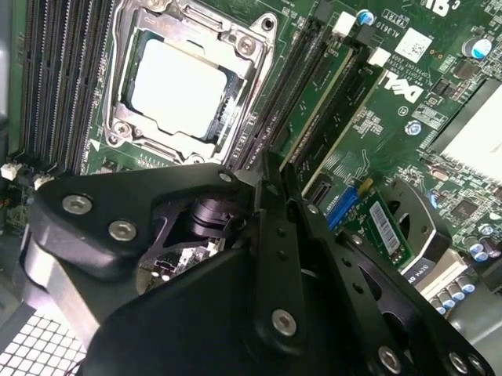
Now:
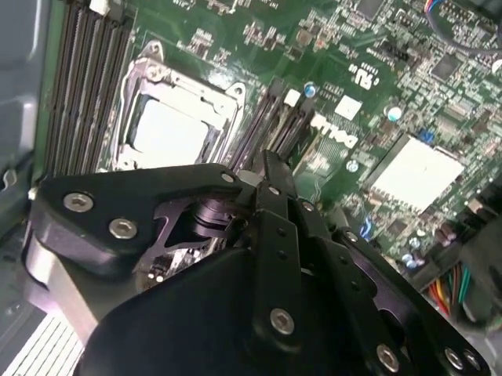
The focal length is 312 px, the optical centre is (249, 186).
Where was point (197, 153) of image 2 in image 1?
[212, 114]
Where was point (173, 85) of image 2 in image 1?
[182, 17]
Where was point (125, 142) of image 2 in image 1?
[121, 102]
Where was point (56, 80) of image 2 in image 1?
[28, 16]
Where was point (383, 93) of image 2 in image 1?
[463, 22]
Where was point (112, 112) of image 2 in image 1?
[103, 61]
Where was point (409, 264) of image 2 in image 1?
[477, 256]
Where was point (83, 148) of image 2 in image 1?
[67, 111]
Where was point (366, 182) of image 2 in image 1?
[429, 149]
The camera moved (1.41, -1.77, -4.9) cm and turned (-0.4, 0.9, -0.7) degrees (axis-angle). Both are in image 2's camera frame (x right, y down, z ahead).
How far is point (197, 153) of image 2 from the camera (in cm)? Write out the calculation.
In image 1: (212, 114)
Lens distortion: small
Without the rotation = (212, 114) rotated by (0.4, -0.9, 0.7) degrees = (208, 111)
Parallax in y = 111 - 153 = -42 px
Pixels from centre = 111 - 186 = -75 px
Depth = (focal length · move down - pixels from centre · move ahead) / parallax = (312 · (-1.77) - (-75) · (-4.9)) / (-42) = (-552.24 - 367.5) / (-42) = -919.74 / (-42) = 21.9 cm
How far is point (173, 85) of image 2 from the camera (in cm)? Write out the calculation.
In image 1: (182, 17)
Lens distortion: small
Without the rotation = (182, 17) rotated by (0.4, -0.9, 0.7) degrees = (179, 13)
Parallax in y = 13 - 85 = -72 px
Pixels from centre = 13 - 186 = -173 px
Depth = (focal length · move down - pixels from centre · move ahead) / parallax = (312 · (-1.77) - (-173) · (-4.9)) / (-72) = (-552.24 - 847.7) / (-72) = -1399.94 / (-72) = 19.4 cm
